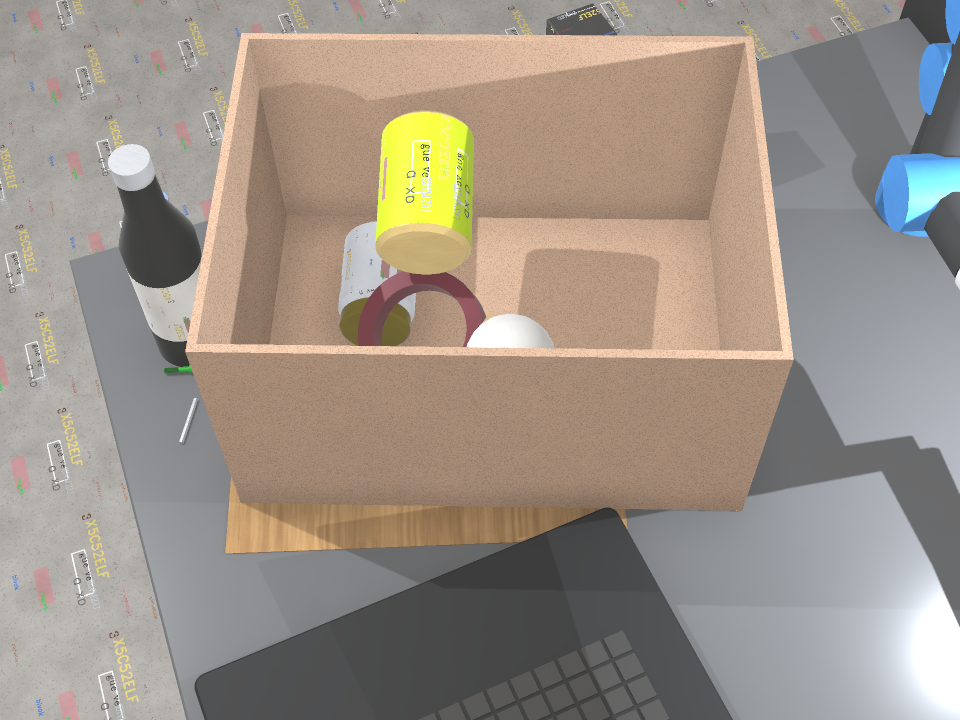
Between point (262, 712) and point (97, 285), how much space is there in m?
0.435

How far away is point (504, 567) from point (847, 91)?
61.4 cm

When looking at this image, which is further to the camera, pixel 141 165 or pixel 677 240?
pixel 677 240

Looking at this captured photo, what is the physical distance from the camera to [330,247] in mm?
1189

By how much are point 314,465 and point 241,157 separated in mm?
242

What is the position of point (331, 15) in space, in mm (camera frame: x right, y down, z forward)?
(-281, -652, 2485)

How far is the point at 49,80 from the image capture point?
7.883 feet

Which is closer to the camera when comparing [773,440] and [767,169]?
[767,169]

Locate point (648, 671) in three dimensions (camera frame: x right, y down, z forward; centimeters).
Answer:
(12.3, 22.8, 95.9)

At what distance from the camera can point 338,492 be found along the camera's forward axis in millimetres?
1033

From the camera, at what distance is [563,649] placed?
38.16 inches

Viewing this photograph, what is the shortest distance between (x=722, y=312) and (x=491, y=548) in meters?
0.284

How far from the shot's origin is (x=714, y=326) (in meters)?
1.135

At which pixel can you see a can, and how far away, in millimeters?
(425, 193), 990 millimeters

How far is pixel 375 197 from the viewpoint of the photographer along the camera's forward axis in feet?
3.887

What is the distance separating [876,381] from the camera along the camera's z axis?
3.633 feet

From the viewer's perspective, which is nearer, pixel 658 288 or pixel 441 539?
pixel 441 539

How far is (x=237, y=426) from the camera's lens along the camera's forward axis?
0.949 m
